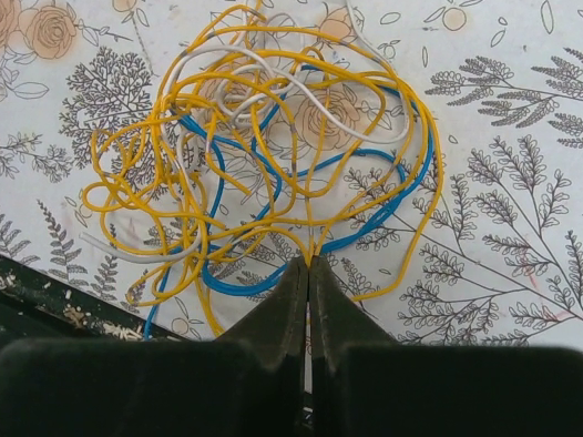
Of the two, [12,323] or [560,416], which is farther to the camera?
[12,323]

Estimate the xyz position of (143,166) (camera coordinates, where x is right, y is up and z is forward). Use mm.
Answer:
(-69, 24, 207)

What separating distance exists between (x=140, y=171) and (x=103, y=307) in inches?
3.08

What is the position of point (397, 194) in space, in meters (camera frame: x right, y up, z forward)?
(0.044, 0.010, 0.177)

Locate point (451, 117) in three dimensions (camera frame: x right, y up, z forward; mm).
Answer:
(65, 41, 172)

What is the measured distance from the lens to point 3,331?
0.774ft

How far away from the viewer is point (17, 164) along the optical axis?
0.739ft

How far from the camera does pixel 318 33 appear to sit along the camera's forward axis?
18.3cm

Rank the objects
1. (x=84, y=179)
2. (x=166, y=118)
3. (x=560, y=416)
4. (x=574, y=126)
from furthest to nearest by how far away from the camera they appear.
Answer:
(x=84, y=179) > (x=166, y=118) > (x=574, y=126) > (x=560, y=416)

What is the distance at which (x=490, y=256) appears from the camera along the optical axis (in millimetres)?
169

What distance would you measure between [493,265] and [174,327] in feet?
0.469

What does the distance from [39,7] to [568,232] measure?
10.39 inches

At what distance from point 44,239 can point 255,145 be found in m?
0.119

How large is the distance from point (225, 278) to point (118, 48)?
0.397 feet

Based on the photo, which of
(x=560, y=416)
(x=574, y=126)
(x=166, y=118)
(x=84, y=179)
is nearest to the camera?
(x=560, y=416)

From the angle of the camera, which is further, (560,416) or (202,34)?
(202,34)

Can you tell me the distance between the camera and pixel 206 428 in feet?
0.103

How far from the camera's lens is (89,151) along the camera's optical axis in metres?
0.214

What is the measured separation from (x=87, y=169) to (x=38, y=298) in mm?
85

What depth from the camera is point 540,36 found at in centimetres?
16.2

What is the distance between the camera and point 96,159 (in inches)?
8.39

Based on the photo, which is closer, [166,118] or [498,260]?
[498,260]

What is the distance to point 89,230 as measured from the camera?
0.706 ft
